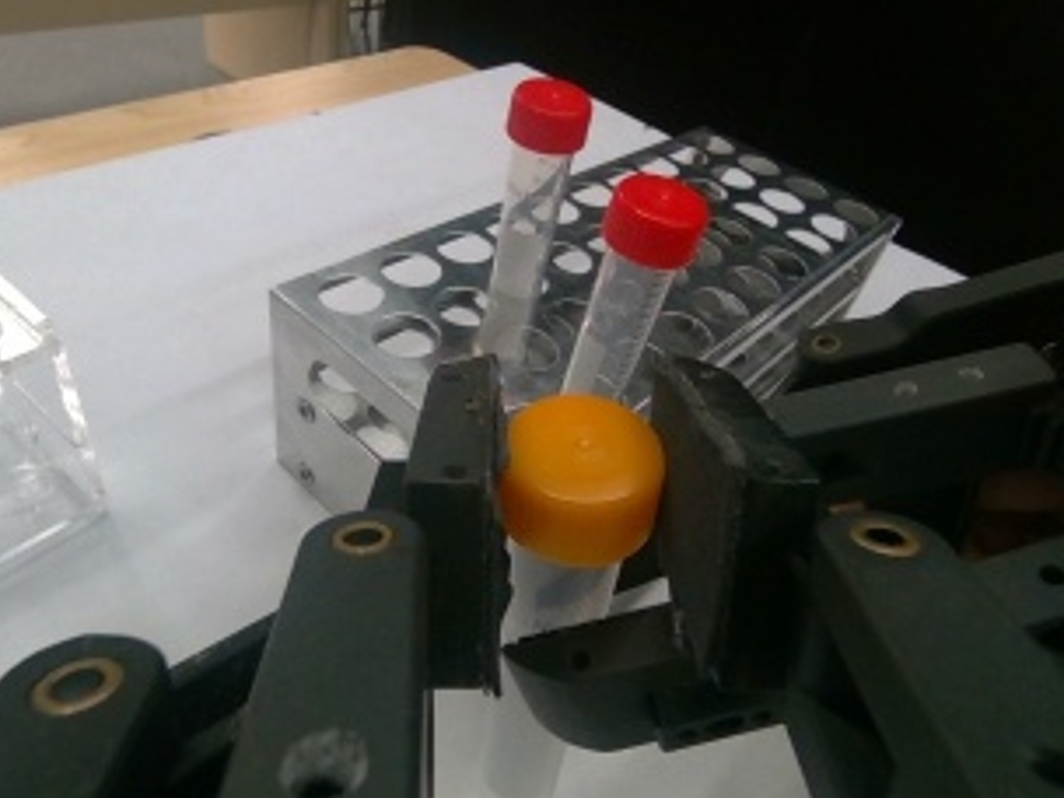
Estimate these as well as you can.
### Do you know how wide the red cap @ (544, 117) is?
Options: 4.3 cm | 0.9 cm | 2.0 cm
2.0 cm

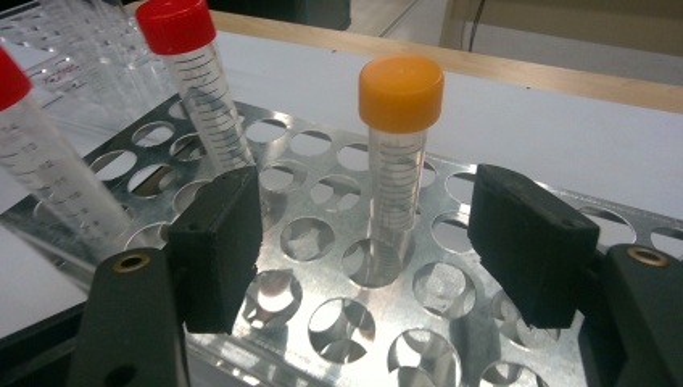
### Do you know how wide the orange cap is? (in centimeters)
2.0 cm

